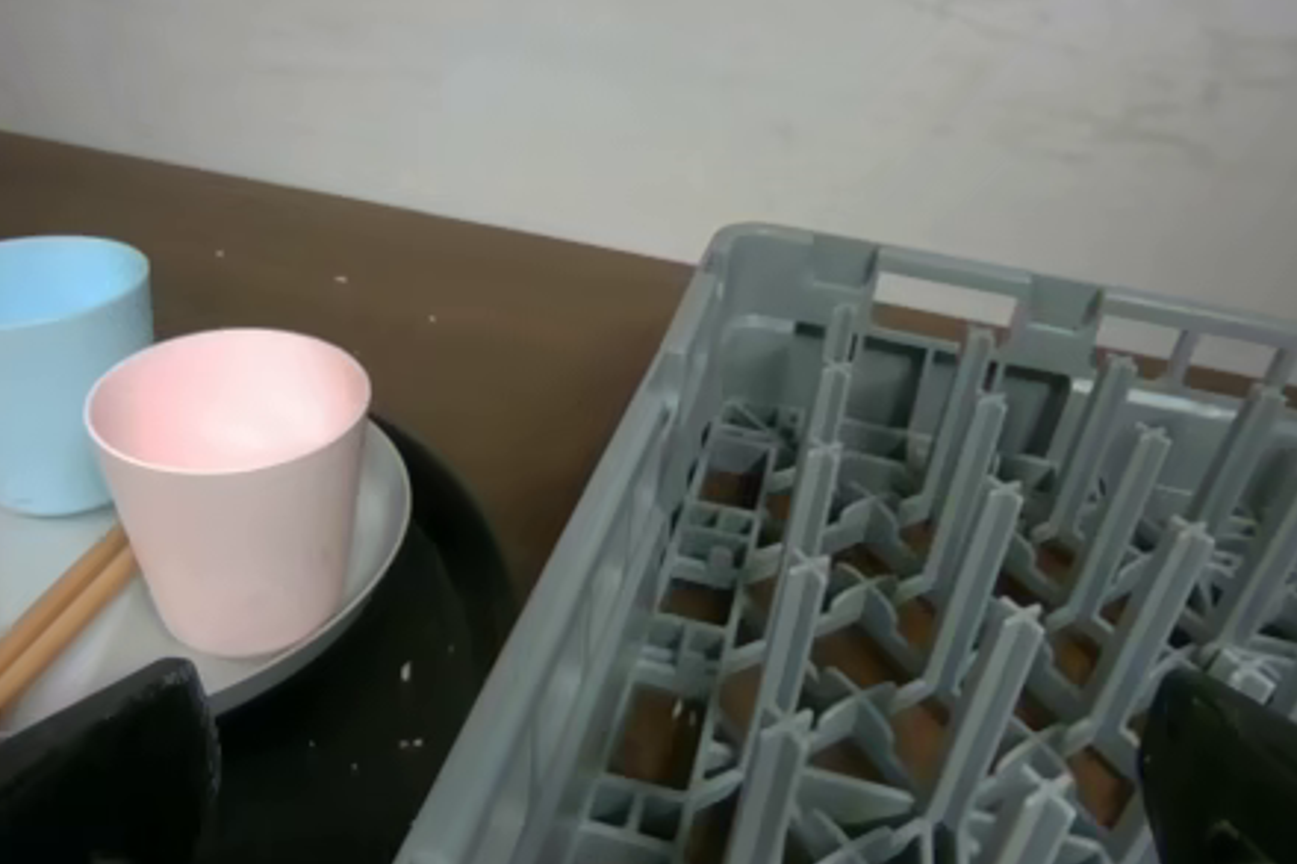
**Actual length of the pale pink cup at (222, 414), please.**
approx. 10.1 cm

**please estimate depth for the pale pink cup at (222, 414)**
approx. 31.4 cm

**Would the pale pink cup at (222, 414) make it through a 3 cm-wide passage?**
no

